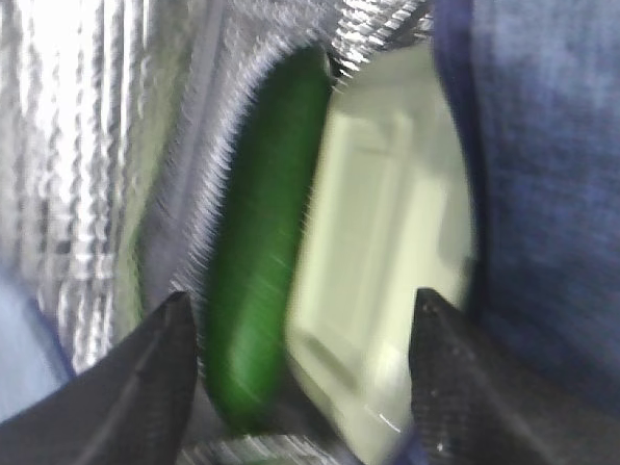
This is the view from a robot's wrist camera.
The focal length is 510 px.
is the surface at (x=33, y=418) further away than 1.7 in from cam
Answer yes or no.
Yes.

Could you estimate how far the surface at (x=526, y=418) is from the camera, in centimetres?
7.1 cm.

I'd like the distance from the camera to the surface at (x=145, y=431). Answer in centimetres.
8.7 cm.

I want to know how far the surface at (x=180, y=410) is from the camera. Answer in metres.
0.107 m.

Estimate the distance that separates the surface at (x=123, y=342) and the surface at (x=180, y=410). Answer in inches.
0.8 in.

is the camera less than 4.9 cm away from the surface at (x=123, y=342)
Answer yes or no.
No.

